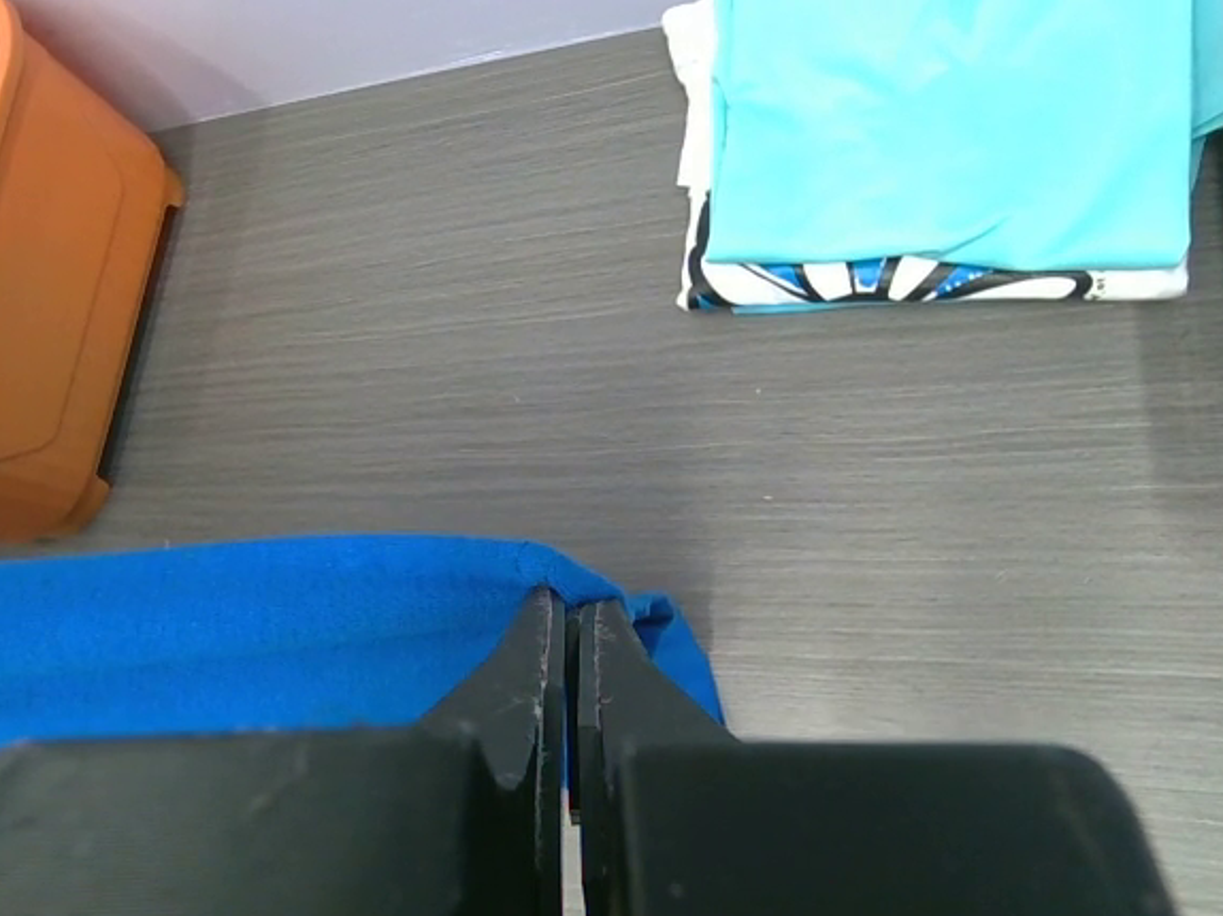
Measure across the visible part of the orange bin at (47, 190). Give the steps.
Physical size ≈ 33.7 cm
Opposite edges: (45, 52), (45, 535)
Apparent size = 535 - 52 = 483 px
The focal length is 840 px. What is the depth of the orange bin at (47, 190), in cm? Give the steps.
Depth = focal length × physical size / apparent size = 840 × 33.7 / 483 = 58.6 cm
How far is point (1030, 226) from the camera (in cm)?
40.2
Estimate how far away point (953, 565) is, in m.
0.428
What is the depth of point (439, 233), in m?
0.586
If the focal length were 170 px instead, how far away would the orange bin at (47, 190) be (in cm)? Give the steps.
Depth = focal length × physical size / apparent size = 170 × 33.7 / 483 = 11.9 cm
